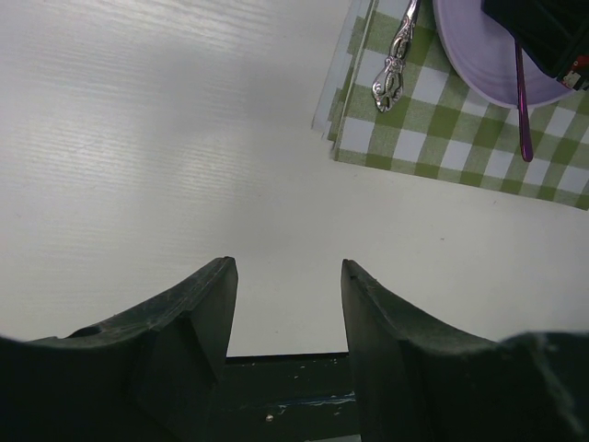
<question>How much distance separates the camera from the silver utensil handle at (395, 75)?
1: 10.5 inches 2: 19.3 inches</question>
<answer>1</answer>
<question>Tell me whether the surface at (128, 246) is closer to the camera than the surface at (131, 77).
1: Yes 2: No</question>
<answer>2</answer>
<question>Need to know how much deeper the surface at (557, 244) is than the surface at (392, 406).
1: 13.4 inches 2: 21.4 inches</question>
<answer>1</answer>
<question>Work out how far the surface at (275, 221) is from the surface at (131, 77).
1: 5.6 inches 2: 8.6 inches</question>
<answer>1</answer>
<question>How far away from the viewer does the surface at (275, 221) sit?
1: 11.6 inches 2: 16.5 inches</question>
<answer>1</answer>
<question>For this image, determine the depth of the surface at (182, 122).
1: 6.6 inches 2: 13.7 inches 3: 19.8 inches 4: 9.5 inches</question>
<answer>4</answer>
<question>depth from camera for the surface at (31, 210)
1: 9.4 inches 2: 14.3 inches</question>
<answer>1</answer>
